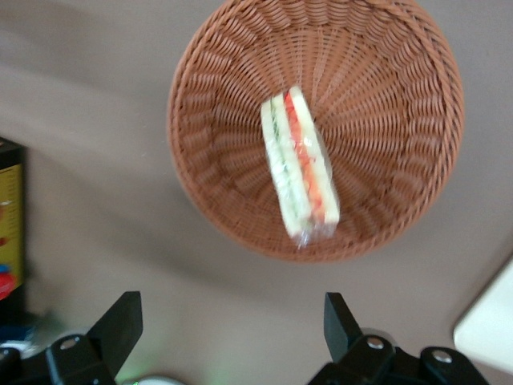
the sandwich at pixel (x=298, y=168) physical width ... 2.1 inches
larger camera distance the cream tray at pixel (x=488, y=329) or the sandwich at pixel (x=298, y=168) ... The cream tray
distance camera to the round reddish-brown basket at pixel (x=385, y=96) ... 12.8 inches
